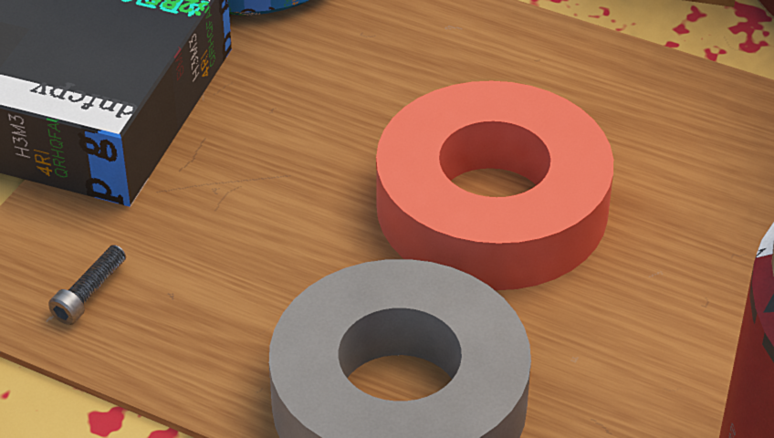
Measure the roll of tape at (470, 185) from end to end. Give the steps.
True span ≈ 6.6 cm
Edge pixels: (376, 185), (611, 185)
Apparent span = 611 − 376 = 235 px
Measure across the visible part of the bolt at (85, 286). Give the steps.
True span ≈ 2.7 cm
Edge pixels: (55, 317), (122, 250)
Apparent span = √((122 − 55)² + (317 − 250)²) = 95 px
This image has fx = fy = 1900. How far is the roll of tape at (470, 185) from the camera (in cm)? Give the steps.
Depth = focal length × true span ÷ apparent span = 1900 × 6.6 ÷ 235 = 53.4 cm
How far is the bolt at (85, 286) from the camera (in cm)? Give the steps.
Depth = focal length × true span ÷ apparent span = 1900 × 2.7 ÷ 95 = 54.0 cm
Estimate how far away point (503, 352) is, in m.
0.491
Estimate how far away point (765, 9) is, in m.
0.619
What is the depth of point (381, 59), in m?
0.603
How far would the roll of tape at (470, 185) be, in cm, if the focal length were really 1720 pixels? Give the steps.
Depth = focal length × true span ÷ apparent span = 1720 × 6.6 ÷ 235 = 48.3 cm
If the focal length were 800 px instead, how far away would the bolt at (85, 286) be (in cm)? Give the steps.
Depth = focal length × true span ÷ apparent span = 800 × 2.7 ÷ 95 = 22.7 cm
